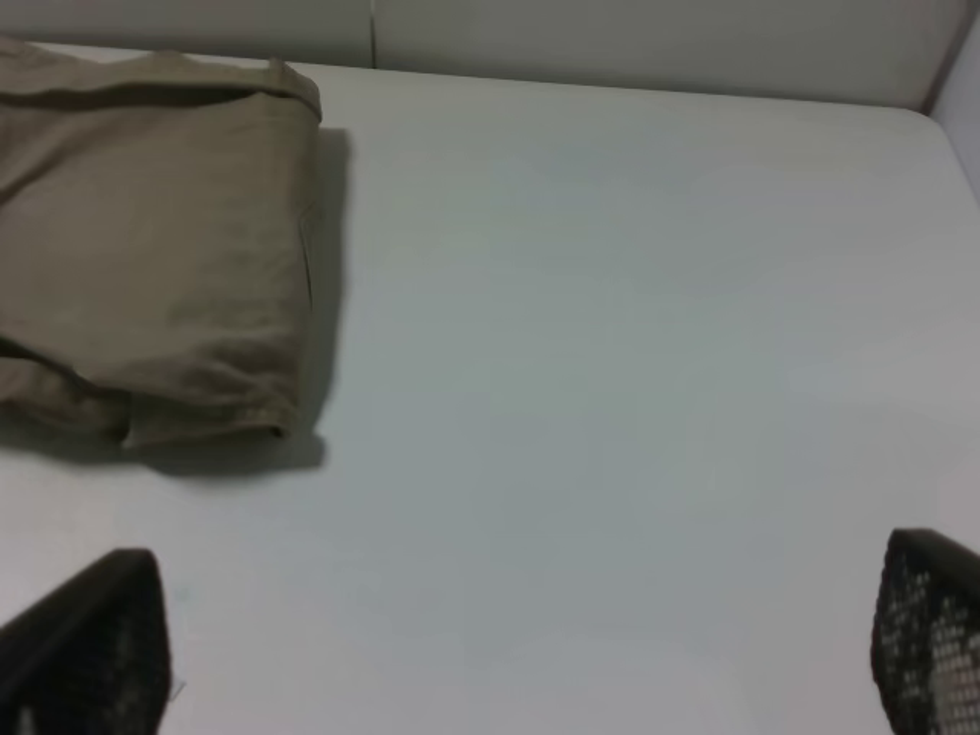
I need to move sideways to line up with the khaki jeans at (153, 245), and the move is 7 inches to the left.
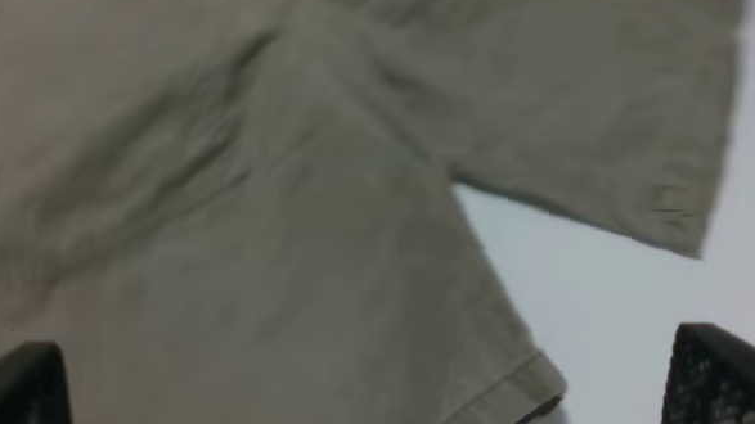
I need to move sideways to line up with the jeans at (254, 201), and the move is 2 inches to the left.
